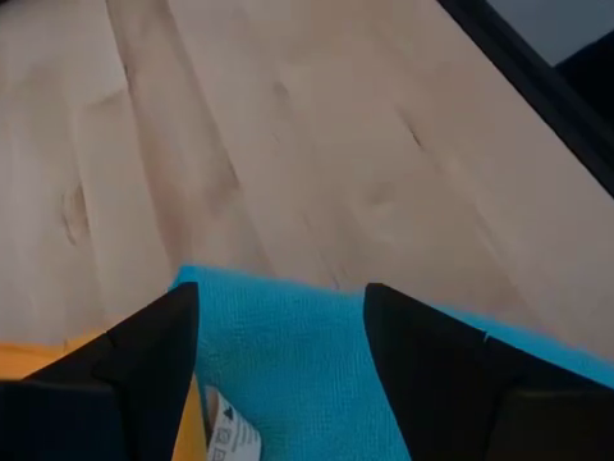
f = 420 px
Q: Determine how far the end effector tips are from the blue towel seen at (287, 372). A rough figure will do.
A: Around 6 centimetres
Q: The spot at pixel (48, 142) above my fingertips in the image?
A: Yes
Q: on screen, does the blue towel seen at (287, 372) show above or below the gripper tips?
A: Below
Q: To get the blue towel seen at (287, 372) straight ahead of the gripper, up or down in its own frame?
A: Down
